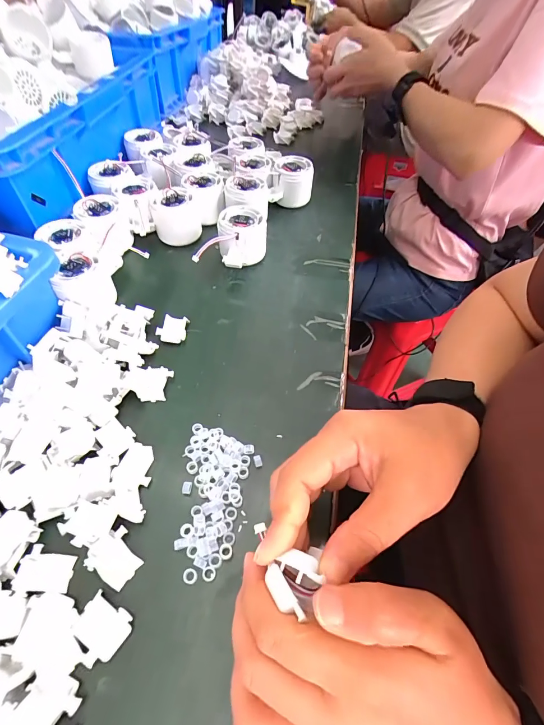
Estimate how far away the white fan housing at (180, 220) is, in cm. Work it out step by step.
Edges: (176, 187), (176, 247)
Physical span ≈ 7.8 cm
Span in the image = 247 - 187 = 60 px
Focal length ≈ 340 px
Depth = focal length · physical span / span in the image = 340 · 7.8 / 60 = 44.2 cm
